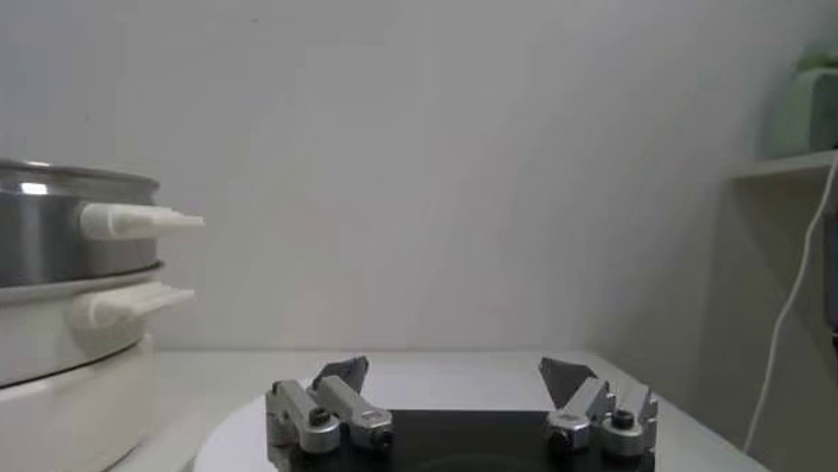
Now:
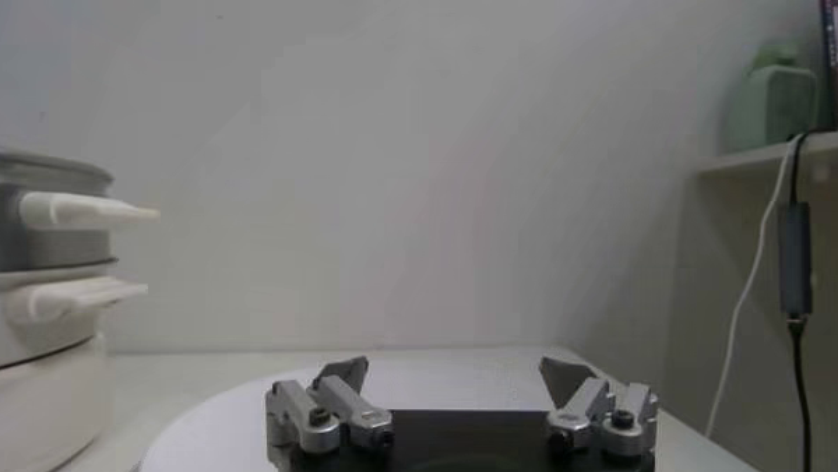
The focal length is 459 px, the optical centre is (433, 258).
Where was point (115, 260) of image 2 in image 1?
[161, 264]
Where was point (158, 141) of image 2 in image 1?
[198, 147]
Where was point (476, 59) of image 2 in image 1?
[510, 64]
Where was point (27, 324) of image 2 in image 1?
[86, 329]
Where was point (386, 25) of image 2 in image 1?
[420, 31]
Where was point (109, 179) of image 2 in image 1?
[156, 186]
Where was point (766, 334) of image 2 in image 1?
[806, 346]
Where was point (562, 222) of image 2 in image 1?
[594, 229]
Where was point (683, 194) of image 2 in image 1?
[721, 201]
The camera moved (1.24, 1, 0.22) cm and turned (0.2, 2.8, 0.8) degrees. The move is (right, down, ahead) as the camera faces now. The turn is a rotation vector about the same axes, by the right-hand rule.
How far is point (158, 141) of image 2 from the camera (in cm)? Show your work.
In image 1: (198, 147)
Lens distortion: small
Corrected for the turn = (198, 147) rotated by (-0.2, -2.8, -0.8) degrees = (168, 149)
Parallax in x = 168 - 158 = 10 px
Pixels from centre = 168 - 433 = -265 px
Depth = (focal length * move right - pixels from centre * move ahead) / parallax = (459 * 1.24 - (-265) * 0.22) / 10 = (569.16 - (-58.3)) / 10 = 627.46 / 10 = 62.7 cm
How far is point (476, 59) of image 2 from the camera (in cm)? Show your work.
In image 1: (510, 64)
Lens distortion: small
Corrected for the turn = (510, 64) rotated by (-0.2, -2.8, -0.8) degrees = (484, 66)
Parallax in x = 484 - 476 = 8 px, too small to triangulate
Depth by eye: about 66.1 cm
